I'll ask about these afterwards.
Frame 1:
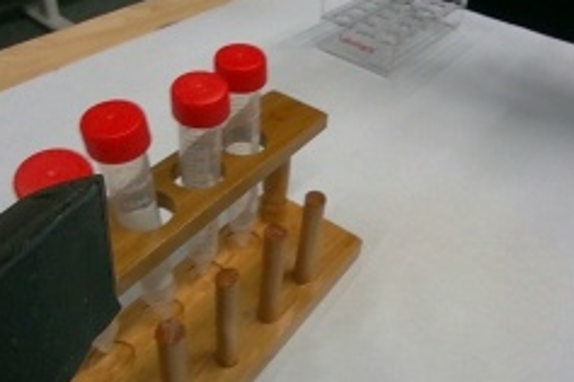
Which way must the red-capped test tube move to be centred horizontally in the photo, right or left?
right
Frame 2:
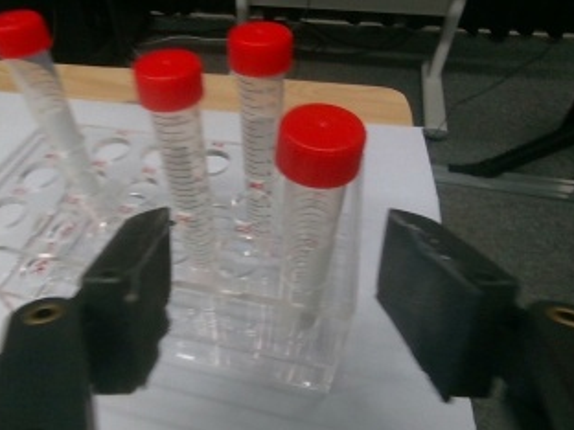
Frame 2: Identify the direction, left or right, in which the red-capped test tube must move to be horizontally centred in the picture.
right
